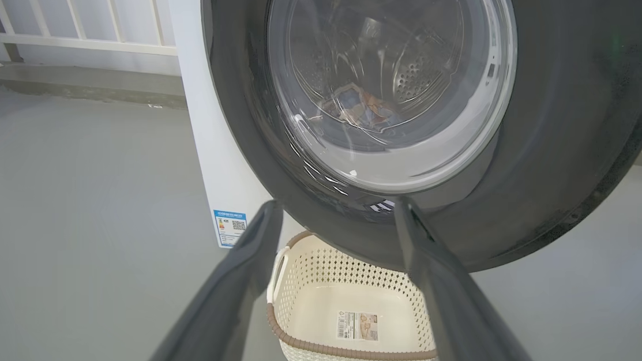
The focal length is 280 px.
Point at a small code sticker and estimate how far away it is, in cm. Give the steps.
Position in the image: (356, 322)
Opposite edges: (337, 324), (378, 326)
Size in the image = sqrt((378 - 337)^2 + (326 - 324)^2) = 41 px
Actual size ≈ 7.4 cm
Depth = focal length * actual size / size in the image = 280 * 7.4 / 41 = 50.5 cm
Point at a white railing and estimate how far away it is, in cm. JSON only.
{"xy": [117, 45], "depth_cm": 110.7}
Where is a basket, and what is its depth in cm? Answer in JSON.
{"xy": [333, 293], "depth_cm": 55.5}
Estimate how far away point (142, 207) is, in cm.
70.1
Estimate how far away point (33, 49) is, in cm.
117.3
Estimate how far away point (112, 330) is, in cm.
45.6
